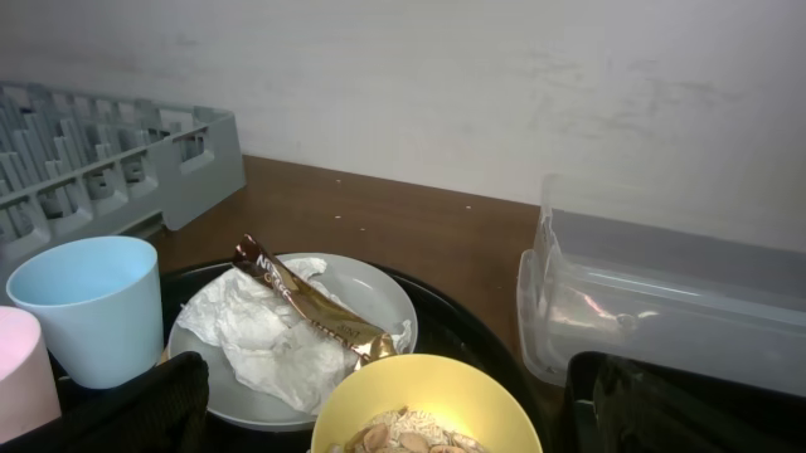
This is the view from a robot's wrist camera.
Say someone nudges the pink cup straight toward the middle of the picture. Would it slide right or left?
A. right B. left
Answer: A
Which direction, right or left in the image, do you nudge the gold foil wrapper to move it nearer the pink cup?
A. left B. right
Answer: A
Moving at the same steady speed straight from the camera, which could the gripper reach last, the gold foil wrapper or the pink cup?
A. the pink cup B. the gold foil wrapper
Answer: B
